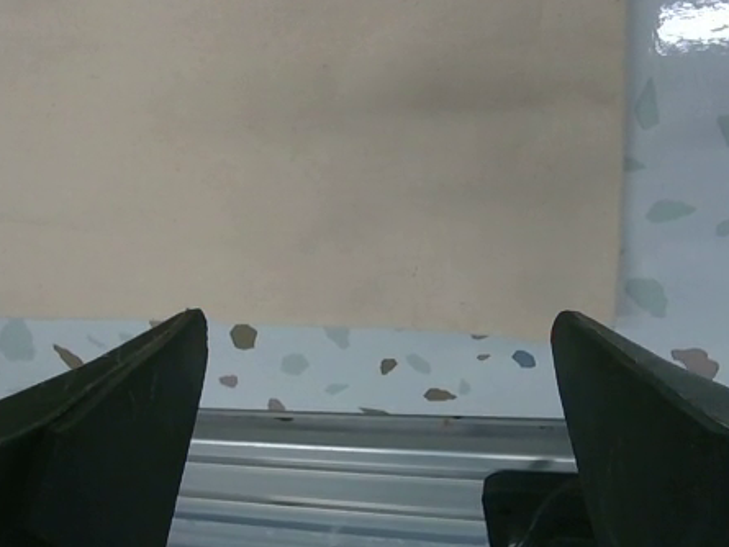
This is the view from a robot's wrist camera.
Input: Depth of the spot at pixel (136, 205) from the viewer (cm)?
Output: About 25.1 cm.
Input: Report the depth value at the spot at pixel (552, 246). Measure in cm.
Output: About 21.5 cm.
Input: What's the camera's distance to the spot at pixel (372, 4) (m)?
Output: About 0.186 m.
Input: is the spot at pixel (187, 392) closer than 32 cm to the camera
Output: Yes.
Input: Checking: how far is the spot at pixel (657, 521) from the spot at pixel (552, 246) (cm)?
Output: About 13.1 cm.
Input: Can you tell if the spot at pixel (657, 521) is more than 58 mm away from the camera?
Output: Yes.
